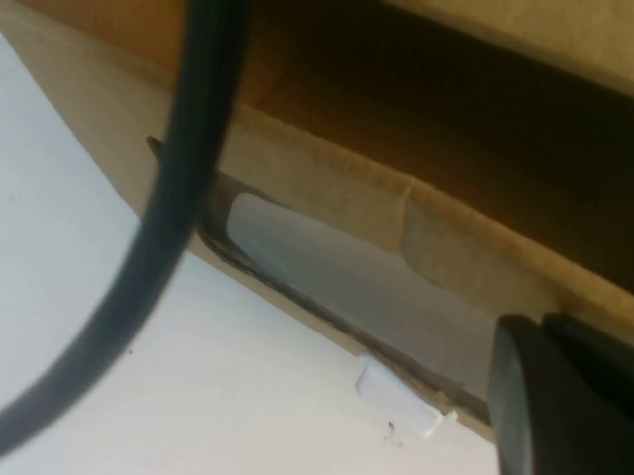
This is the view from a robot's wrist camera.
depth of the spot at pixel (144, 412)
I'd estimate 407 mm.
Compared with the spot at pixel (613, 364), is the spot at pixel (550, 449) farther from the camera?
No
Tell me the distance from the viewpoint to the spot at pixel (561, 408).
It's roughly 79 mm from the lens.
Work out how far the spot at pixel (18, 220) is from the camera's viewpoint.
That's 494 mm.
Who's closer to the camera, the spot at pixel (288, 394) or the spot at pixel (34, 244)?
I'd say the spot at pixel (288, 394).
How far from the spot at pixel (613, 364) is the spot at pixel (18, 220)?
About 494 mm apart.
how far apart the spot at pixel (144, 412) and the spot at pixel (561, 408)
Around 370 mm, point to point.
